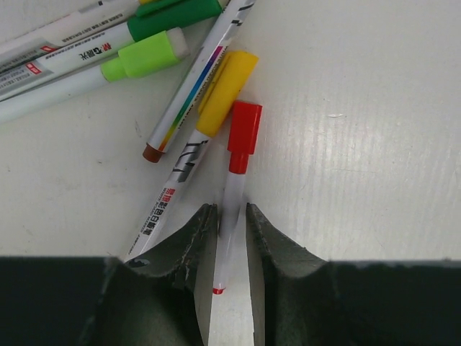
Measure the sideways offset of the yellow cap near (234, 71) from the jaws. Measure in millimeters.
Right: 1 millimeter.
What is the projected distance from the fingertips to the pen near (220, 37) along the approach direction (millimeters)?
43 millimeters.
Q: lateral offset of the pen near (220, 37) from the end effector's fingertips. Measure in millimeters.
Left: 5 millimeters.
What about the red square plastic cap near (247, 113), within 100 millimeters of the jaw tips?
Yes.
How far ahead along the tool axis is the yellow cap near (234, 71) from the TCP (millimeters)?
35 millimeters.
